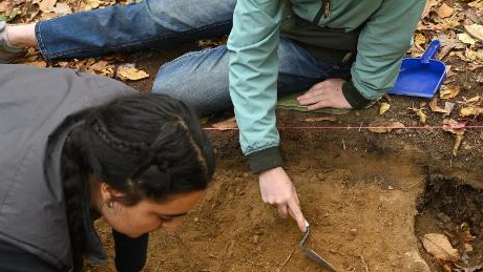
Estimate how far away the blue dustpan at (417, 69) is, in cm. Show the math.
Opposite edges: (432, 40), (432, 97)
Actual span ≈ 28.7 cm
Span in pixels = 97 − 40 = 57 px
Focal length ≈ 770 px
Distance from the camera = focal length × actual span / span in pixels = 770 × 28.7 / 57 = 387.7 cm
